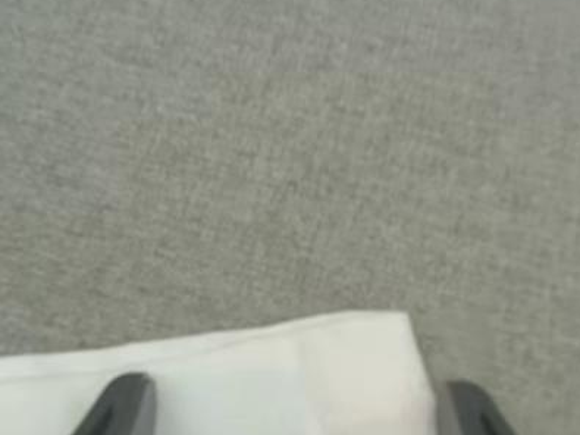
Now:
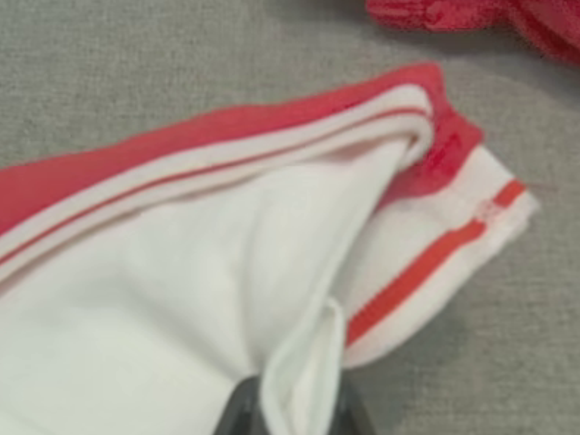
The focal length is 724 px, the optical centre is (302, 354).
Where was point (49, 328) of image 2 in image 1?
out of view
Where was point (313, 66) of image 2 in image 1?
out of view
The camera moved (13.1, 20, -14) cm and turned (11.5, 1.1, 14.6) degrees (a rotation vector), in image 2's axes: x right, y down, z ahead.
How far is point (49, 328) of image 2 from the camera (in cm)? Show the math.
Same point in image 1: out of view, so can't triangulate
Estimated depth ≈ 14.8 cm
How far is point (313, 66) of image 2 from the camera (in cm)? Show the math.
Same point in image 1: out of view, so can't triangulate
Estimated depth ≈ 21.3 cm
